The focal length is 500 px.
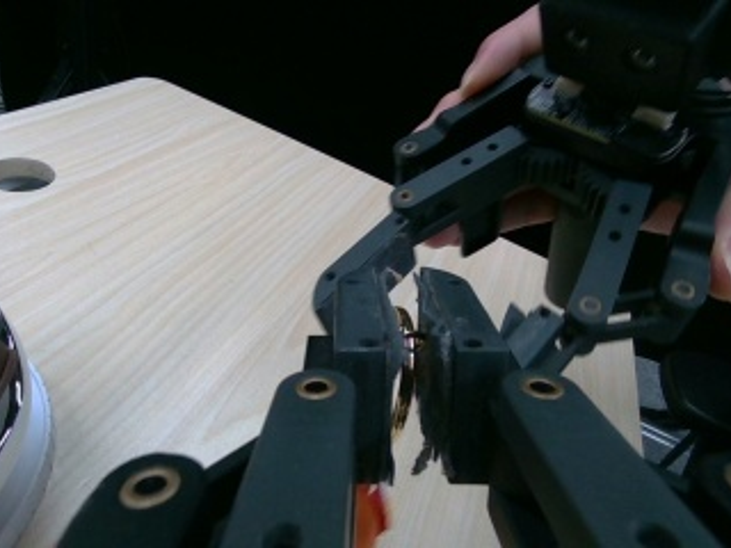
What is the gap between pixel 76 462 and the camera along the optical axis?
0.765 ft

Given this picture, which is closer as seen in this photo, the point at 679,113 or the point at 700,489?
the point at 700,489

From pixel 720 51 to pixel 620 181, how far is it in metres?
0.039

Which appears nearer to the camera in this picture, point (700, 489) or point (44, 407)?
point (700, 489)

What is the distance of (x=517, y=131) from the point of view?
0.163m

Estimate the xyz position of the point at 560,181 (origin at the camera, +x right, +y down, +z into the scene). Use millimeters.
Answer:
(63, -30, 161)

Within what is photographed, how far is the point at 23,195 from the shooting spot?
1.188 feet

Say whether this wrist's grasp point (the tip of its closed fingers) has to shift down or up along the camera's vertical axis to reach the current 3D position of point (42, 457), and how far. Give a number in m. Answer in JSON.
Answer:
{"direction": "down", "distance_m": 0.075}

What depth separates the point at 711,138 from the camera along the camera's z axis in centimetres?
14.5

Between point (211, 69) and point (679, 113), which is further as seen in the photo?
point (211, 69)

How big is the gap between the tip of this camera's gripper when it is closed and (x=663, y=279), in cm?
7.3

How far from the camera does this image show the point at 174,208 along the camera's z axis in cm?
39.3

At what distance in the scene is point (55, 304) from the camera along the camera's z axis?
297mm

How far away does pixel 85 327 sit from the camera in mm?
292

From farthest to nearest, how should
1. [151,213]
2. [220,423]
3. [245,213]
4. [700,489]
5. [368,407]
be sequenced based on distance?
[245,213]
[151,213]
[220,423]
[368,407]
[700,489]

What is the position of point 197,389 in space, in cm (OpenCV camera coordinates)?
(-9.6, 6.6, 28.3)

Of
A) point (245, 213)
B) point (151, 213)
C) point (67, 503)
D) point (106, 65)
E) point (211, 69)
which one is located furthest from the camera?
point (106, 65)

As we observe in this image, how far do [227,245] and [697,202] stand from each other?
1.027 feet

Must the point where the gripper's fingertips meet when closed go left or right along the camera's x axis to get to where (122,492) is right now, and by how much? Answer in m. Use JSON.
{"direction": "left", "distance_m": 0.035}

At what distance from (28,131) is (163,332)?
26.0cm

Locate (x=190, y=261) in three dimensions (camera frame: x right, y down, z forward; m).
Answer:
(-0.126, -0.009, 0.356)

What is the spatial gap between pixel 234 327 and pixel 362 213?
186 millimetres

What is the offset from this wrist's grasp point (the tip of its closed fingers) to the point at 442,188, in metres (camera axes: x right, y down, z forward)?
(0.016, -0.035, 0.044)

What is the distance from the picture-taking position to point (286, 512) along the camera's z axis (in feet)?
0.159

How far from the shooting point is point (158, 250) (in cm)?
35.6

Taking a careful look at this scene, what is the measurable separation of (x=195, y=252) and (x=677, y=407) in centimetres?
37.3

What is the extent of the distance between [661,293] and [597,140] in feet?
0.163
